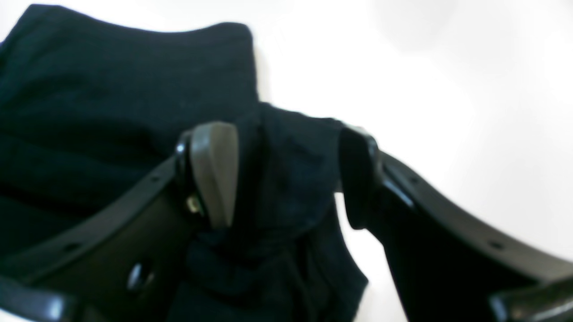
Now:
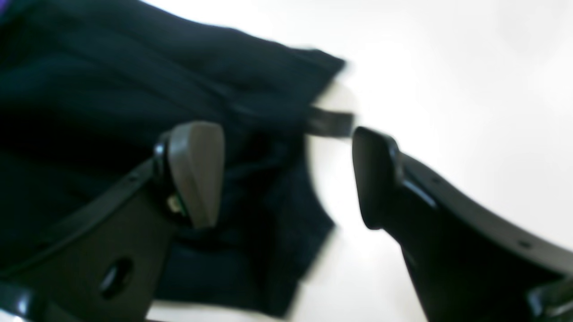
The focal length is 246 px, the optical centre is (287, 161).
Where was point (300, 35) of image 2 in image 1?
hidden
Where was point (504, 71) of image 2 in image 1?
[397, 64]
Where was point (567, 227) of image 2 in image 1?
[479, 191]
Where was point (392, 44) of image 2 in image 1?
[297, 50]
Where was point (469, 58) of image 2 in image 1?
[365, 56]
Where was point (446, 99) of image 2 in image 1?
[350, 91]
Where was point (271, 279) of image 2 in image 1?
[187, 262]
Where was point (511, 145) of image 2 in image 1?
[414, 124]
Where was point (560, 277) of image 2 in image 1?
on the gripper
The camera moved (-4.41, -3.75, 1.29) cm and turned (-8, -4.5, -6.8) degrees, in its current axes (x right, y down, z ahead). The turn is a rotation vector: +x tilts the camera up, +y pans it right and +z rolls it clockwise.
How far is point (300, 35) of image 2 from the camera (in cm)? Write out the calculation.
In image 1: hidden, so can't triangulate
Depth by eye ≈ 18.8 cm
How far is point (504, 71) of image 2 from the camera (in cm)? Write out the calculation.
In image 1: (397, 64)
Lens distortion: small
With the camera's turn undone = (397, 64) rotated by (8, 4.5, 6.8) degrees = (444, 33)
Shift in x = 444 − 504 = -60 px
Pixels from centre = 444 − 287 = 157 px
Depth = (focal length × move right − pixels from centre × move ahead) / shift = (246 × (-4.41) − 157 × 1.29) / (-60) = (-1084.86 − 202.53) / (-60) = -1287.39 / (-60) = 21.5 cm
